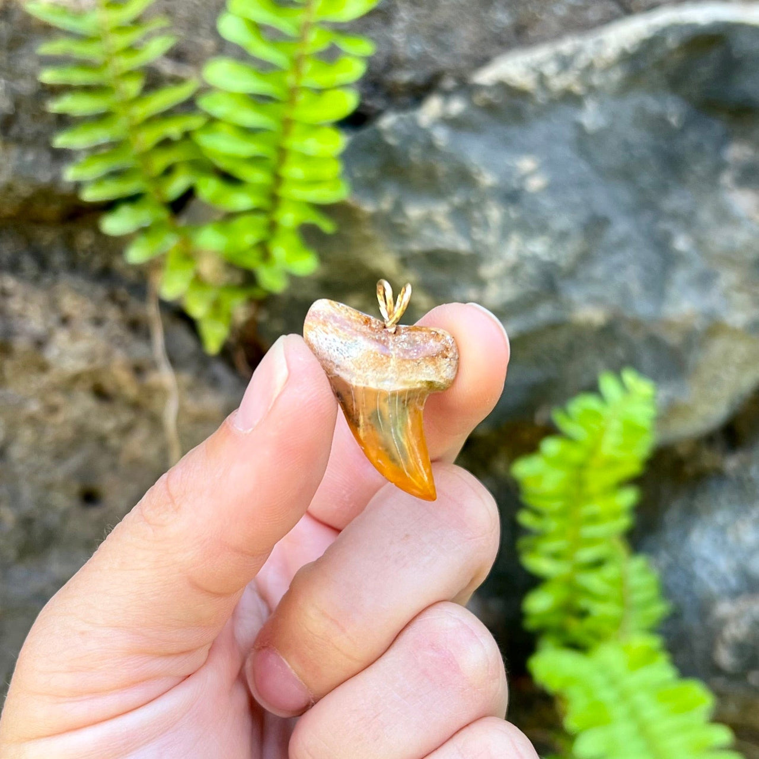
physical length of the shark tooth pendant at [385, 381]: 3 cm
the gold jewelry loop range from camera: 16 cm
